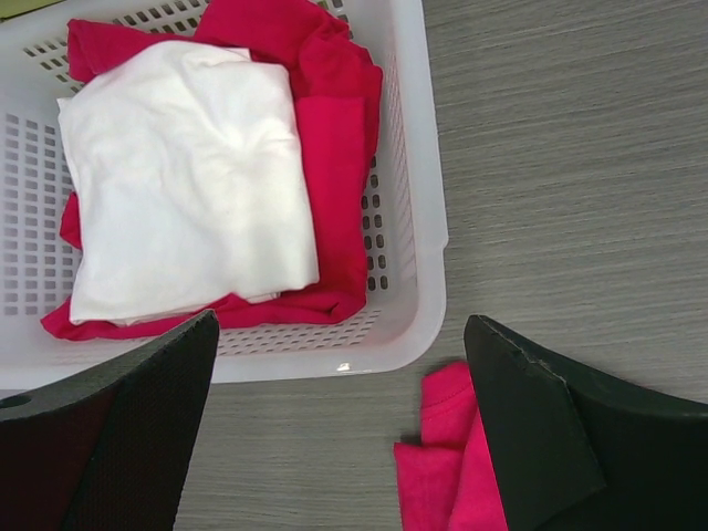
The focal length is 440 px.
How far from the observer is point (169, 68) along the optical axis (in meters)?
0.298

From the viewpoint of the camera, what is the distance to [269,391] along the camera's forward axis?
34.9cm

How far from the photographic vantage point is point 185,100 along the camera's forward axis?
30.1 cm

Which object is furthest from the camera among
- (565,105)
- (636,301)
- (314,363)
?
(565,105)

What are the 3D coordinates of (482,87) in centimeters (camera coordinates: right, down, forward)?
(9.7, -13.7, 32.8)

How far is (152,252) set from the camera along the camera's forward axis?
0.327 metres

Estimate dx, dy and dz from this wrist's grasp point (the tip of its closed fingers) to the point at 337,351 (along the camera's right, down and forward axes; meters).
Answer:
(-0.006, 0.027, 0.085)

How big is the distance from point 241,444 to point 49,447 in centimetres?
31.4

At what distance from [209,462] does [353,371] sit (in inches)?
8.13

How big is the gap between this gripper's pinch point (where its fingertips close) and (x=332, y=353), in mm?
90

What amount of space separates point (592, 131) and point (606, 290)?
0.372 feet

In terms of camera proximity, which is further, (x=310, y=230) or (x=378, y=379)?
(x=378, y=379)

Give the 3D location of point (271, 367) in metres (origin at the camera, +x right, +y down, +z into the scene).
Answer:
(-0.046, 0.055, 0.241)

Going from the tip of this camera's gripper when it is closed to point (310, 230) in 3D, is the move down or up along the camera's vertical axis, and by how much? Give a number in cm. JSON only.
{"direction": "up", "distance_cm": 4.4}

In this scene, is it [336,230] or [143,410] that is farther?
[336,230]

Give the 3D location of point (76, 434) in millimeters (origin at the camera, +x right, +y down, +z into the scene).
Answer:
(-45, 27, 70)

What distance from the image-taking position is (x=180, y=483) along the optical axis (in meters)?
0.114

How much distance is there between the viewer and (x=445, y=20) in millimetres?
339

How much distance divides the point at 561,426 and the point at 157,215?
1.021 ft

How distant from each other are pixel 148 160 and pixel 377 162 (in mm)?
170

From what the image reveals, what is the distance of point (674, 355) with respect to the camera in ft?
0.924

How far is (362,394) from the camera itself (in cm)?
33.0

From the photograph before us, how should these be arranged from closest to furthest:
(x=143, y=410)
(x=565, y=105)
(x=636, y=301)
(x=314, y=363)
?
(x=143, y=410), (x=314, y=363), (x=636, y=301), (x=565, y=105)

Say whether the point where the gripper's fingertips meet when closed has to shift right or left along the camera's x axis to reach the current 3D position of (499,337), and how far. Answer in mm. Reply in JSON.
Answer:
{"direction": "right", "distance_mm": 43}

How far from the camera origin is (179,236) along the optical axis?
0.319 m

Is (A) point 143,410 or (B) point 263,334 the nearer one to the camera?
(A) point 143,410

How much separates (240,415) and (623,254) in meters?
0.311
